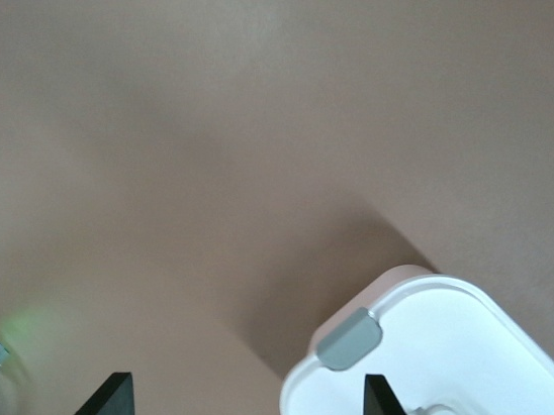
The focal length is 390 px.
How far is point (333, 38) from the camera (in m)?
0.449
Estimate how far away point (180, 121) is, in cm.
49.5
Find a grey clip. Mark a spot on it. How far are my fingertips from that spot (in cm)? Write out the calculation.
Where the fingertips would meet: pixel (248, 394), depth ~ 16.4 cm
Grey clip: pixel (347, 338), depth ~ 36.0 cm
Forward = object depth - fingertip depth = 36.0 - 16.4 = 19.6 cm
Right of the fingertips ~ 7.8 cm
Down from the fingertips ~ 2.2 cm
Distance = sqrt(forward**2 + right**2 + down**2) = sqrt(19.6**2 + 7.8**2 + 2.2**2) = 21.2 cm
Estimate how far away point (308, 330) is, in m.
0.538
